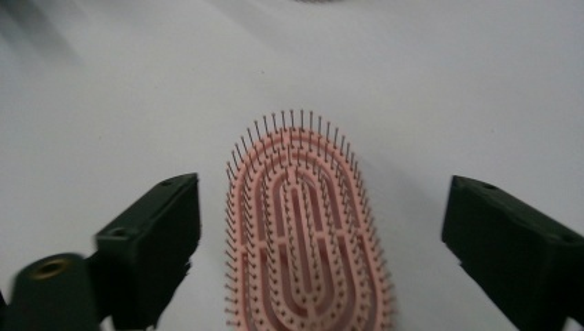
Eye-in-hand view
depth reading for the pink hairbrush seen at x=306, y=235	5.6 in
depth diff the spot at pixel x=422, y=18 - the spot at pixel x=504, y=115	1.9 in
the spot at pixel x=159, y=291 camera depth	2.7 in
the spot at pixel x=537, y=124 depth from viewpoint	7.0 in
